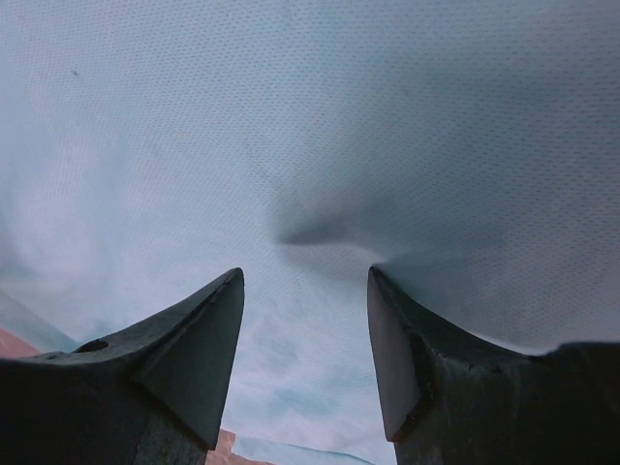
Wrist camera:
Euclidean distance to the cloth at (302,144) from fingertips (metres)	0.052
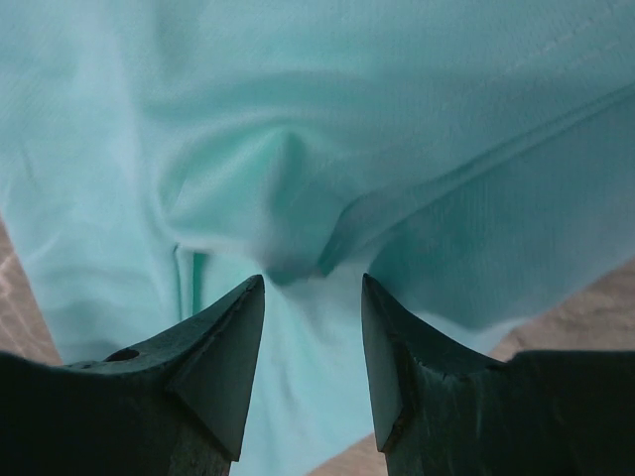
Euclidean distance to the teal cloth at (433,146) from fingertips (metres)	0.068
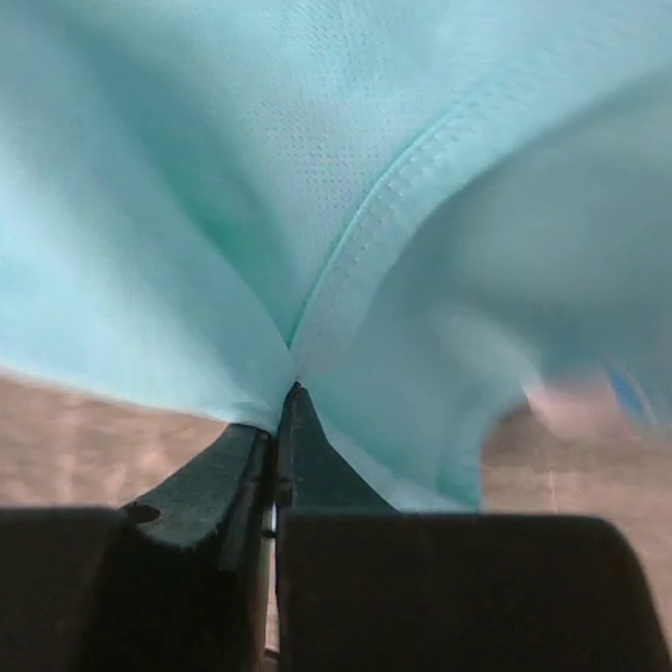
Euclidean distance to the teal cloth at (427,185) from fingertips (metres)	0.067
